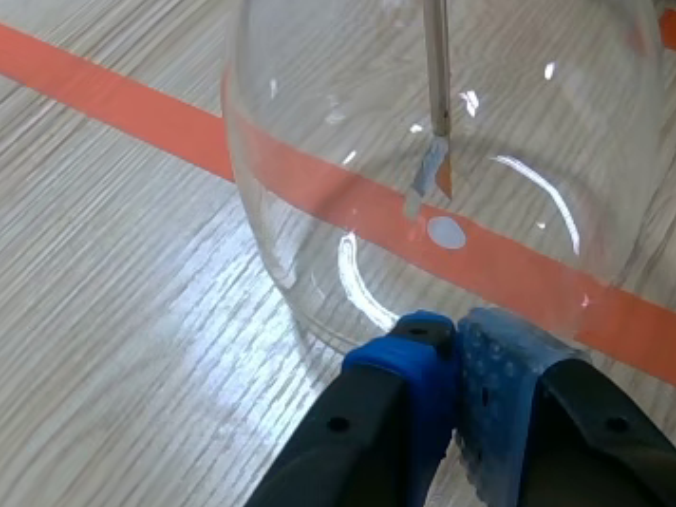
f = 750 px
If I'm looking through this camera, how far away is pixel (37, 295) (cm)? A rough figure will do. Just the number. 22
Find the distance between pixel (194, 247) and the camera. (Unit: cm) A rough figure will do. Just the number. 22
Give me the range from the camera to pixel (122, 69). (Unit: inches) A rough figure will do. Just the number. 11
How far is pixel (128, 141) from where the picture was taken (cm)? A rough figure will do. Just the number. 25
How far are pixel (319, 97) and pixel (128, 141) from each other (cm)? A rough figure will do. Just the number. 13
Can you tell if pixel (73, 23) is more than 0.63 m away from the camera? no
